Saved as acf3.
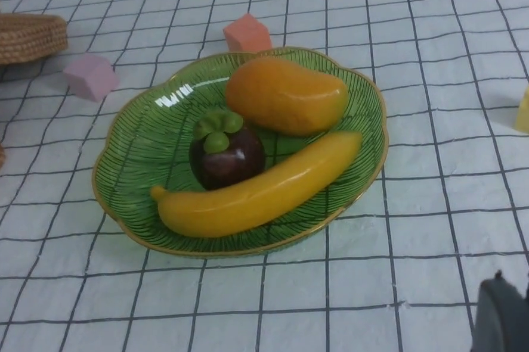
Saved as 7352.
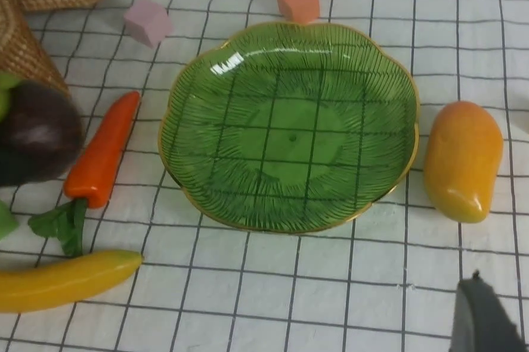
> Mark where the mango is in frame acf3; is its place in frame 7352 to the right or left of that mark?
Right
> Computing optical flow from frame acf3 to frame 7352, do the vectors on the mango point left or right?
Right
